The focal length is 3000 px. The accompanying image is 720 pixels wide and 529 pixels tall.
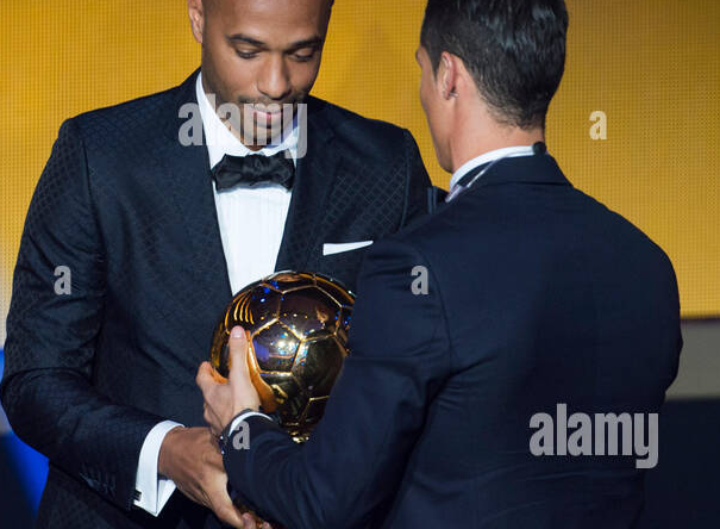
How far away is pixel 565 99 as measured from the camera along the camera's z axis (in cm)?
928

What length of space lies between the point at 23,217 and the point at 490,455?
16.9 ft

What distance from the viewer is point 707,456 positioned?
928cm

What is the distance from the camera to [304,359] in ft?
14.6

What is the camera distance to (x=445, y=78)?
13.8 ft

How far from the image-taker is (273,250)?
16.9ft

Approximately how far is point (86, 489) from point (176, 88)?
0.71 m

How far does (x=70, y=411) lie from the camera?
4775 millimetres

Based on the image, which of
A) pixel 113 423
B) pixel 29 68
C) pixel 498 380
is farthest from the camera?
pixel 29 68

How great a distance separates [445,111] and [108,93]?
4.74 m

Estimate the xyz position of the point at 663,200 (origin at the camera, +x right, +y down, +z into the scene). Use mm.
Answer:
(946, -199, 9409)

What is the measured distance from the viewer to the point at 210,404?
4529 millimetres

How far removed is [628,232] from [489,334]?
39 centimetres

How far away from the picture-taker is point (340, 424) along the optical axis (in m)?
3.95

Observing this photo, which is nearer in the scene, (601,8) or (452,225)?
(452,225)

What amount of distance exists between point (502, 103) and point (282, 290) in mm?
572

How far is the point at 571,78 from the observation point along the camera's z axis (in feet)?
30.5

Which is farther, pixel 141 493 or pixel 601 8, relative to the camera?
pixel 601 8

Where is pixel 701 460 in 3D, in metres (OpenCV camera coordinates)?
(1.05, 0.60, 9.28)

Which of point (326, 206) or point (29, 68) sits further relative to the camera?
point (29, 68)

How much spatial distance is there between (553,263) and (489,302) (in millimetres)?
139

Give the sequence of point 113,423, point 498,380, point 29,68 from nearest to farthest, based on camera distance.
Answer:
point 498,380 < point 113,423 < point 29,68

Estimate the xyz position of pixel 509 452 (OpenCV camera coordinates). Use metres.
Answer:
(0.20, 0.25, 3.99)
